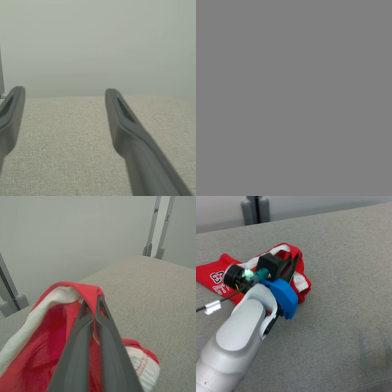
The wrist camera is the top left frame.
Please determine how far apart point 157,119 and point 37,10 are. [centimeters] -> 49 cm
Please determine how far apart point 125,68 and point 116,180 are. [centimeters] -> 55 cm
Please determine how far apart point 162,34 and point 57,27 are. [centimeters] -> 37 cm
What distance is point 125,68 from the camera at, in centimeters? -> 78 cm
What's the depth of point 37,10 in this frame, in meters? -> 0.62 m
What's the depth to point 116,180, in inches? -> 11 in
